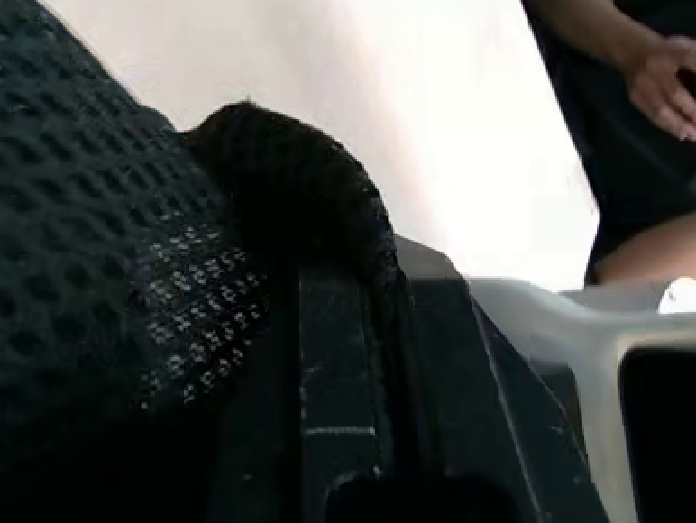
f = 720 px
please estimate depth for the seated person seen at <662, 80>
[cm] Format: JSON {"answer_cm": 84.2}
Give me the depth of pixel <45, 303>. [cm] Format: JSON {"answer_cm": 6.1}
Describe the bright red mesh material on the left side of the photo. The mesh material on the left is black or very dark, not bright red.
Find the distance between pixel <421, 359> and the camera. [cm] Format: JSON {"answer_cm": 6.5}
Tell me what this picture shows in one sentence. A close-up view shows dark mesh material and a black angular object in front of a bright flat surface, with part of a person in dark clothing at the upper right and a pale plastic-looking frame below them.
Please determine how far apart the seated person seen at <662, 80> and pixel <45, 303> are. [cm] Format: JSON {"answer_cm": 90.0}
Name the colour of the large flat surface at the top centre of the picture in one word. White
